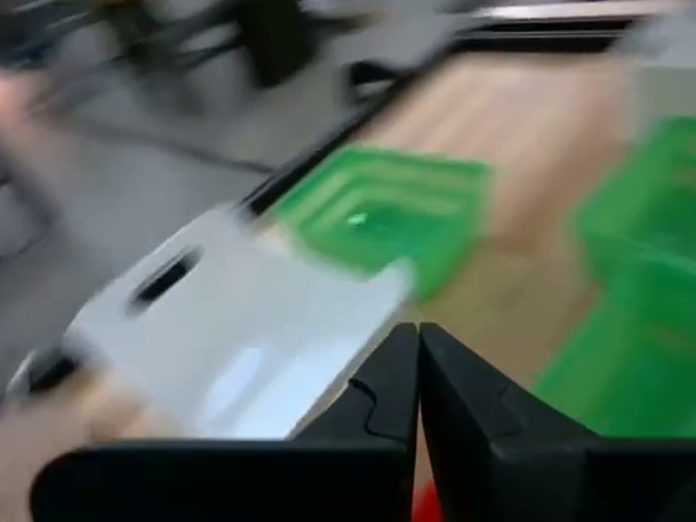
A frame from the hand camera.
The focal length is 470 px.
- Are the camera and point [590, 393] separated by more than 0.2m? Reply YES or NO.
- YES
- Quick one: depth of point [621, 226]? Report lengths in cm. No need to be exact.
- about 34cm
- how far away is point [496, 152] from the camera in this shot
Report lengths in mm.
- about 486mm
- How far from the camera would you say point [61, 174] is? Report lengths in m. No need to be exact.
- about 3.58m
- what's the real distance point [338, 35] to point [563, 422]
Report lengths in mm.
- about 4426mm
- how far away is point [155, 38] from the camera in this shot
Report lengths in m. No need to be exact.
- about 3.77m
